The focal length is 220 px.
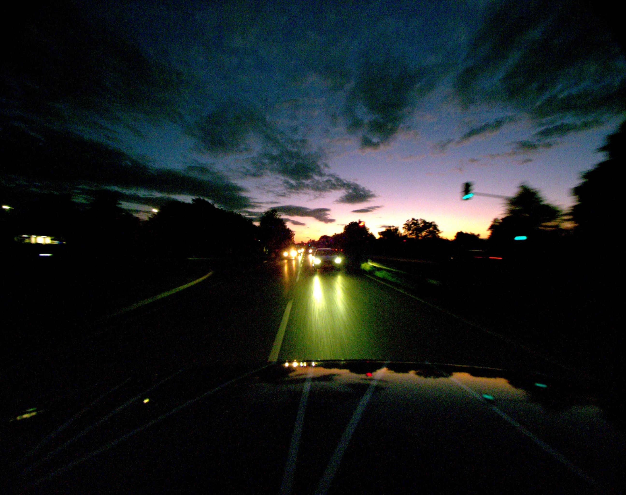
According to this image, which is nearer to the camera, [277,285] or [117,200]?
[277,285]

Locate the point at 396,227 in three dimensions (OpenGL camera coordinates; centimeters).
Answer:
(1910, 518, -5089)

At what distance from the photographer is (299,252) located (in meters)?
47.0

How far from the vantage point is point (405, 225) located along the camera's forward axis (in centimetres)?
7263

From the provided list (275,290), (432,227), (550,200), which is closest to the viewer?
(275,290)

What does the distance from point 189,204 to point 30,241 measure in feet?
174

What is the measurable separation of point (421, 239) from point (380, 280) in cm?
6645

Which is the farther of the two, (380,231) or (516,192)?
(380,231)

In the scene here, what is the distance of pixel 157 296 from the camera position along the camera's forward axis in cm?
739

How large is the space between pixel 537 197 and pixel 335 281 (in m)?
22.4

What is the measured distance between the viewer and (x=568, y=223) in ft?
65.4

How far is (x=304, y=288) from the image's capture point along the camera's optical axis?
29.1 feet

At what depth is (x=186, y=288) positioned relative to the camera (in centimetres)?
912

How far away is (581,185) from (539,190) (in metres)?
2.60

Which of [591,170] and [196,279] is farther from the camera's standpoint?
[591,170]

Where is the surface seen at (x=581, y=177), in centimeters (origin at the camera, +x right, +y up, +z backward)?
(2333, 635, -1917)

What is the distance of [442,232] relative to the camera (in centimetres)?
6340

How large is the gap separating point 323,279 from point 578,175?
79.6 ft

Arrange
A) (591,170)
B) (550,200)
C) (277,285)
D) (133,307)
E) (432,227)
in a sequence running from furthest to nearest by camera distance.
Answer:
(432,227) → (550,200) → (591,170) → (277,285) → (133,307)

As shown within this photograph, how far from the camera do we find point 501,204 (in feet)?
73.6

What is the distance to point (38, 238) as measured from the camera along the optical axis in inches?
2463

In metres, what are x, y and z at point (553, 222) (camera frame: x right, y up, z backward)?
(20.82, 2.35, -19.09)

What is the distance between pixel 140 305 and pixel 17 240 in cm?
2591
